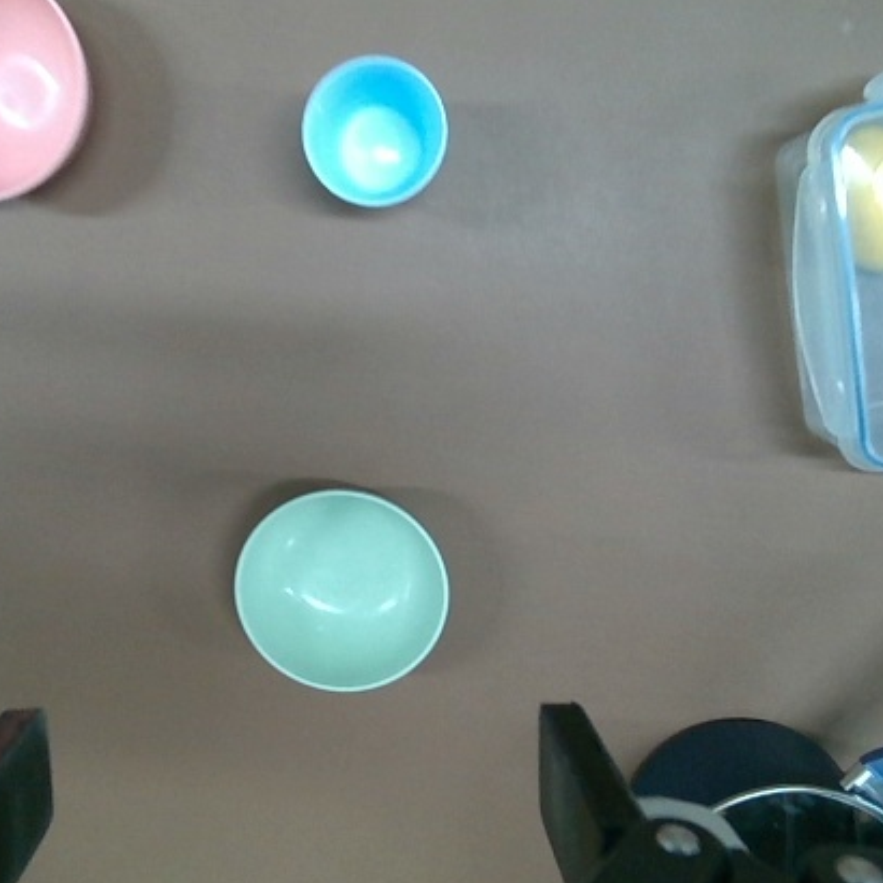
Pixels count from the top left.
Query: Which is the narrower of the two in the real world, the green bowl at [339, 571] or the blue bowl at [373, 113]?
Result: the blue bowl
Query: In camera terms, the target is the blue bowl at [373, 113]: what left/right, up/down and forward/back move should the green bowl at [339, 571] make to get there? Give it in inches.
Result: right 1 inch, up 11 inches, back 3 inches
